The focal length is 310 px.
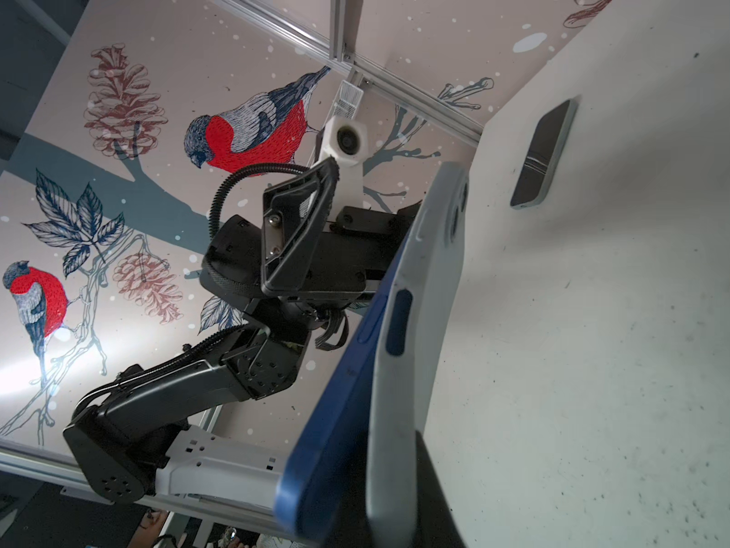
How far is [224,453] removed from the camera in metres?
0.424

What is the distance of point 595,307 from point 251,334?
0.338 m

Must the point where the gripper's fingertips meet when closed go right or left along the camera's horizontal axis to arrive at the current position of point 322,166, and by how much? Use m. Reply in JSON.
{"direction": "left", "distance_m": 0.029}

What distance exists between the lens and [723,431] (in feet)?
0.522

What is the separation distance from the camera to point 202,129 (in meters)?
0.758

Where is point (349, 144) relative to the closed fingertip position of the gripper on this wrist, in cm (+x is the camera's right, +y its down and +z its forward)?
(-1.9, -14.9, 16.1)

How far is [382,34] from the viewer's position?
683 mm

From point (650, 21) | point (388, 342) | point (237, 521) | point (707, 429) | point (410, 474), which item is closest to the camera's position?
point (410, 474)

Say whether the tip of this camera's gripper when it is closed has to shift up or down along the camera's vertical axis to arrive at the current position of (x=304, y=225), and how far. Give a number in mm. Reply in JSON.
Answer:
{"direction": "up", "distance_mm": 74}

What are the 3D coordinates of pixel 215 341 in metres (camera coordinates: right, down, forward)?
(-0.163, 0.070, 0.358)

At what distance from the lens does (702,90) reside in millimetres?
236

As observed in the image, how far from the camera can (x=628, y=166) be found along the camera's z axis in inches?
11.18

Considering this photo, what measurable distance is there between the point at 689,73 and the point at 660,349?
244mm

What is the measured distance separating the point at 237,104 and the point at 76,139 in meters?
0.340

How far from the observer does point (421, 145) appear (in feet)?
2.681

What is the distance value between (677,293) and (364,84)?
790mm

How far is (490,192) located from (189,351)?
0.550 meters

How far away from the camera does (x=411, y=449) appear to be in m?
0.068

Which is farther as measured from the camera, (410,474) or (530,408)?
(530,408)

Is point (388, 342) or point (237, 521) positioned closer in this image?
point (388, 342)

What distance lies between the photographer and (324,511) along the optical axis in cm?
7.0

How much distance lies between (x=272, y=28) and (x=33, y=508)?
1157 mm

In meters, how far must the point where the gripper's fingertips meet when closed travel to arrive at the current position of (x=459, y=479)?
0.357

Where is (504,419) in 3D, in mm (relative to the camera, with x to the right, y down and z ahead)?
(158, 153, 335)

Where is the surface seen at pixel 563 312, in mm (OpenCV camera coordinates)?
(207, 37, 304)

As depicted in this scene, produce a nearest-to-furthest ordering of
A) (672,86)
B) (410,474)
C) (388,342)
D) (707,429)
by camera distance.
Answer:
(410,474) < (388,342) < (707,429) < (672,86)
